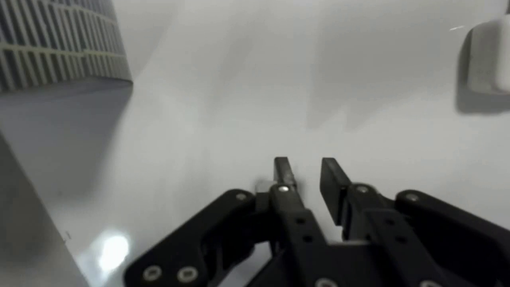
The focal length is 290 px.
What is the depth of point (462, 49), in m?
0.200
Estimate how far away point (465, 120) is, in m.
0.210
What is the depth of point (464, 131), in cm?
21.1
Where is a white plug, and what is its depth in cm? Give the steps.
Pixel: (489, 59)
Edges: (488, 22), (488, 93)
Size in pixels = 93 - 22 = 71 px
True size ~ 4.2 cm
Distance = focal length * true size / size in pixels = 290 * 4.2 / 71 = 17.2 cm
